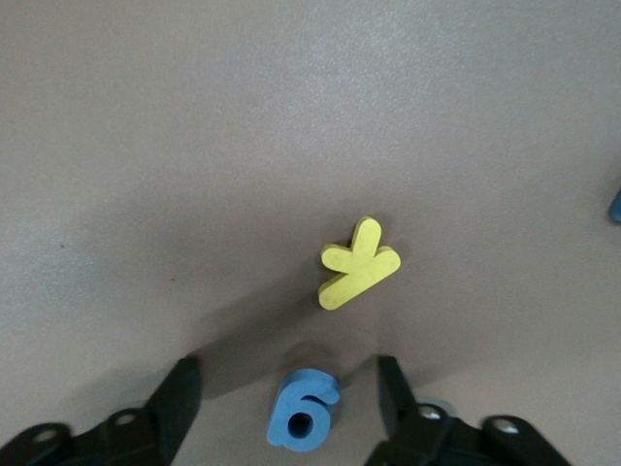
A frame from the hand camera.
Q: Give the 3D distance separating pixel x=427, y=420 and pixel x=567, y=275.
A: Close to 0.085 metres.
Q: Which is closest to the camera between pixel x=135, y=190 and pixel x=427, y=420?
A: Pretty sure it's pixel x=427, y=420.
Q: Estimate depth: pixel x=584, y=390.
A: The camera is 0.153 metres from pixel x=584, y=390.
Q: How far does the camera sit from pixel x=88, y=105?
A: I'd estimate 0.130 metres.
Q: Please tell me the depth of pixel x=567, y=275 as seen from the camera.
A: I'd say 0.144 metres.
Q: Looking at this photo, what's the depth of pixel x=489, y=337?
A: That's 0.148 metres.
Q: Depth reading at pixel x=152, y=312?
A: The depth is 0.144 metres.
